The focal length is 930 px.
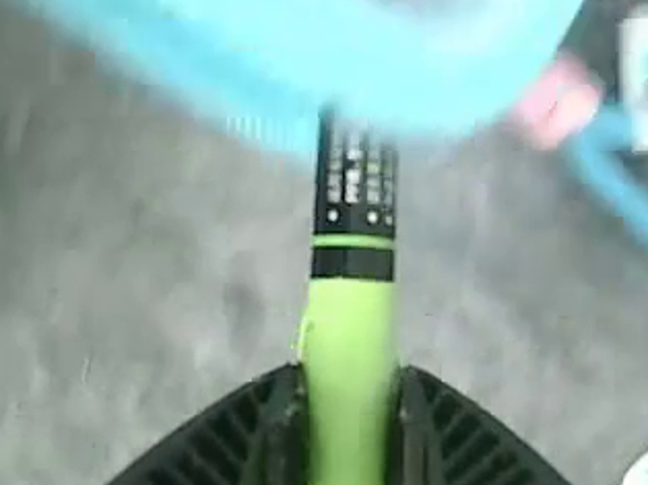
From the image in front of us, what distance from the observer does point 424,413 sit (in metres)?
0.12

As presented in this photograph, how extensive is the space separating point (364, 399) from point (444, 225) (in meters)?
0.08

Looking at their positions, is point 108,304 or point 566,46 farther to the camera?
point 108,304

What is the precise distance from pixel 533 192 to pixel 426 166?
0.02 meters

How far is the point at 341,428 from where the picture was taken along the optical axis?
0.421ft

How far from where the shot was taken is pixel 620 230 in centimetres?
19.9

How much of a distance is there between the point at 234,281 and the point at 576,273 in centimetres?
7.6

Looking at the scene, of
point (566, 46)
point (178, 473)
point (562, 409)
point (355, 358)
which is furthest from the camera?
point (562, 409)

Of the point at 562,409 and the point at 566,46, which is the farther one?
the point at 562,409

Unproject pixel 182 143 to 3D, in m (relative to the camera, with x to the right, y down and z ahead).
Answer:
(-0.030, -0.021, 0.200)

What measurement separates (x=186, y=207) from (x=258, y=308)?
0.090 ft

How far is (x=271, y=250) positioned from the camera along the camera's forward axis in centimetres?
20.5

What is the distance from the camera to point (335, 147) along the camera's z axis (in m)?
0.14

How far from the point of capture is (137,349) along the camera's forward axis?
21.4cm

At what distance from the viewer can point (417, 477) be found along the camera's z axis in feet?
0.39

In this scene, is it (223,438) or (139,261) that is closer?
(223,438)

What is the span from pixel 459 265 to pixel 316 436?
8.3 centimetres

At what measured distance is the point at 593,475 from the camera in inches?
8.48

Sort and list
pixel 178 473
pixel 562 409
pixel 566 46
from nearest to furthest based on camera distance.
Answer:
pixel 178 473 < pixel 566 46 < pixel 562 409

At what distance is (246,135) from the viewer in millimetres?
199

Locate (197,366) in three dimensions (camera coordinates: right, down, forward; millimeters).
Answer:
(-28, 28, 214)

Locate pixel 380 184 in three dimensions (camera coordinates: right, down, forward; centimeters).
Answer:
(0.8, -0.8, 13.5)
